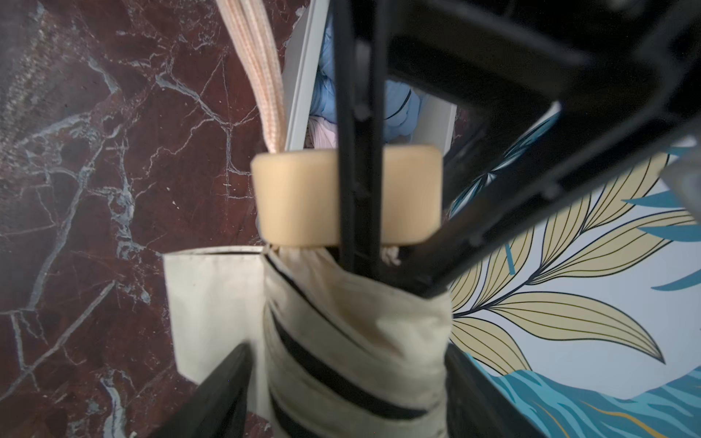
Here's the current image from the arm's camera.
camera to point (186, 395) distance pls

0.307 metres.

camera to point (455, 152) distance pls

0.074 metres.

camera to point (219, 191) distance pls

0.307 metres.

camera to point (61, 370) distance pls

0.242 metres.

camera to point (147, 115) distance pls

0.261 metres.

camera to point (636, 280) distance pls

0.378 metres.

